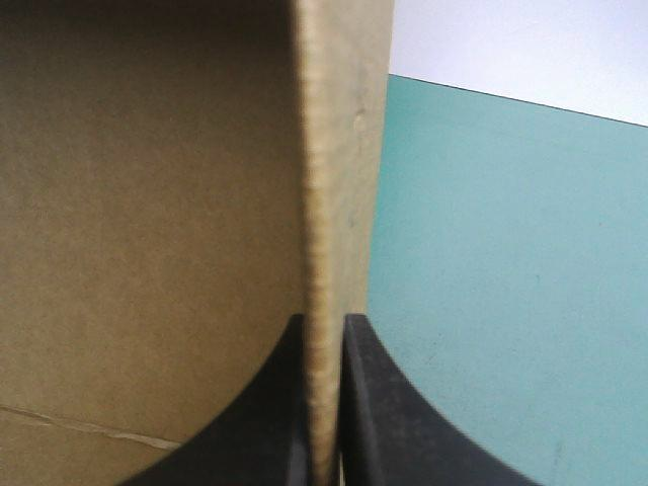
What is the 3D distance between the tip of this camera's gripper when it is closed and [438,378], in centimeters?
34.0

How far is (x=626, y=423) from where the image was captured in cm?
40.2

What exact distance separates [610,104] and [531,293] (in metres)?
0.253

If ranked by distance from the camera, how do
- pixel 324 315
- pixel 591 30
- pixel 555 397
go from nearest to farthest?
pixel 324 315
pixel 555 397
pixel 591 30

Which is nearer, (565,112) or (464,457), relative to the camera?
(464,457)

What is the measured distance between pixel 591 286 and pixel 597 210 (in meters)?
0.084

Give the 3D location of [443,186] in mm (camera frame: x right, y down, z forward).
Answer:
(128, -34, 528)

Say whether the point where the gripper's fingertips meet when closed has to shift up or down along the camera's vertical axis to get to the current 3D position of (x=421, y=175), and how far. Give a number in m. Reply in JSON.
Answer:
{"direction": "up", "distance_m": 0.079}

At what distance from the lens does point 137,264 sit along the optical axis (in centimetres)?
20.4

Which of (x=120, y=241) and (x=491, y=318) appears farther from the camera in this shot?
(x=491, y=318)

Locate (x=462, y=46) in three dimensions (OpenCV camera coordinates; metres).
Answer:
(0.168, -0.209, 0.606)

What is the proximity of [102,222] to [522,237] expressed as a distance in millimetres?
405

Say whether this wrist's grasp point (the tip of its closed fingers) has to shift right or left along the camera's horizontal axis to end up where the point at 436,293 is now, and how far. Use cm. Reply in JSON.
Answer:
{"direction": "right", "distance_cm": 10.5}

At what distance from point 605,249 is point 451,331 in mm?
171

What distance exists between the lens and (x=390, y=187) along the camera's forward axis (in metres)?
0.533

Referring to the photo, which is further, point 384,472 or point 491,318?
point 491,318

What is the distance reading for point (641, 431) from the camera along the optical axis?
398mm

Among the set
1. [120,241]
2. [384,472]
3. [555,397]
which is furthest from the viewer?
[555,397]

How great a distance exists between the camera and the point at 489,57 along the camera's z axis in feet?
1.959

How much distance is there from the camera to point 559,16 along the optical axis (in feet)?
1.897

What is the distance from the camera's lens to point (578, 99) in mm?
569

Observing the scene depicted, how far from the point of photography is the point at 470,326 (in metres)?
0.452

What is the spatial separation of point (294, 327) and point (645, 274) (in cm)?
46.5

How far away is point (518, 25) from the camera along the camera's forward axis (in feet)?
1.935

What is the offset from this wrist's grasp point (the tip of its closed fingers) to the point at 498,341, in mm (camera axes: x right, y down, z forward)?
(153, 76, 321)

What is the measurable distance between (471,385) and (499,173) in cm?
22.4

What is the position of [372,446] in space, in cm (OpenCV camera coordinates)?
(0.7, 3.1, 6.8)
